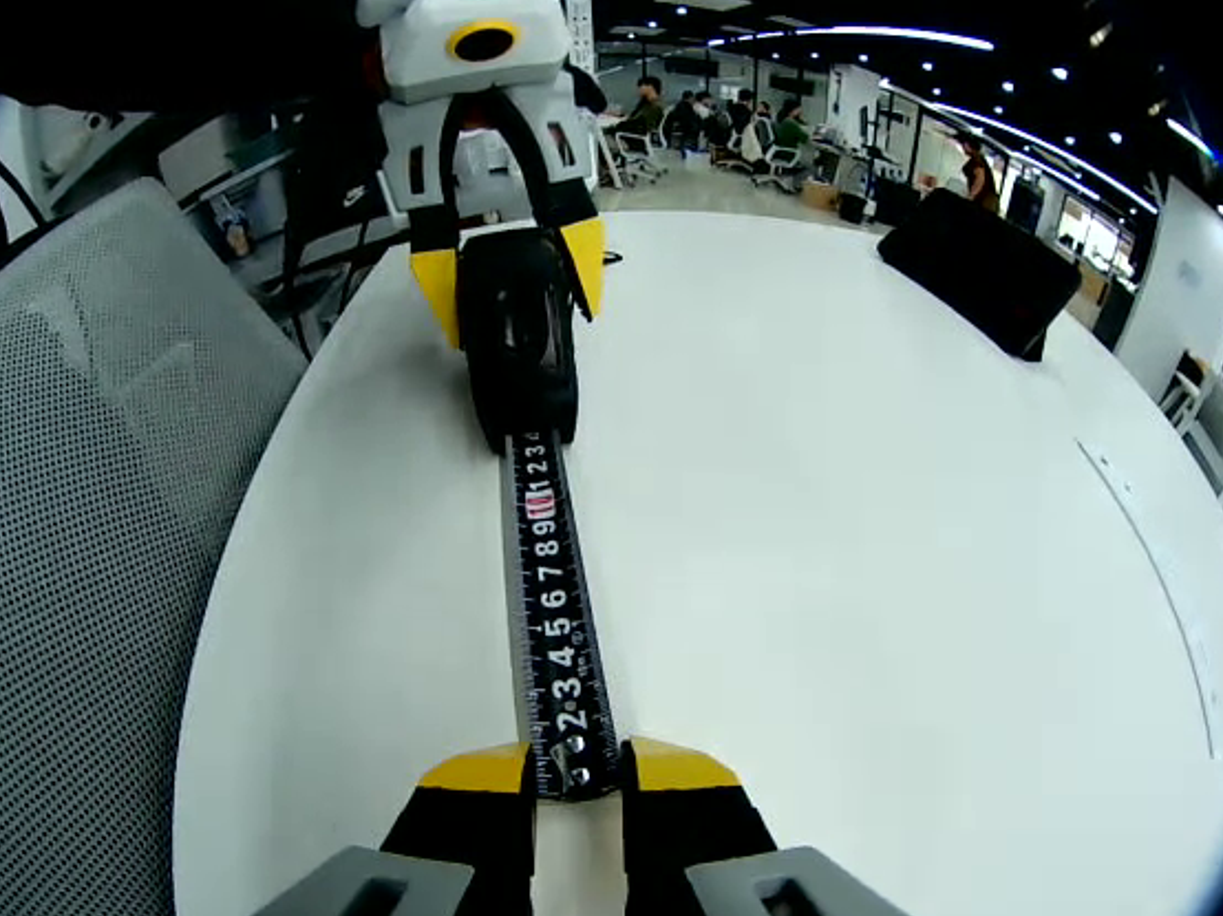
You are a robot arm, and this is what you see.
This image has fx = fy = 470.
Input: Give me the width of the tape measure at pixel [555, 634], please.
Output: Approximately 0.9 inches.
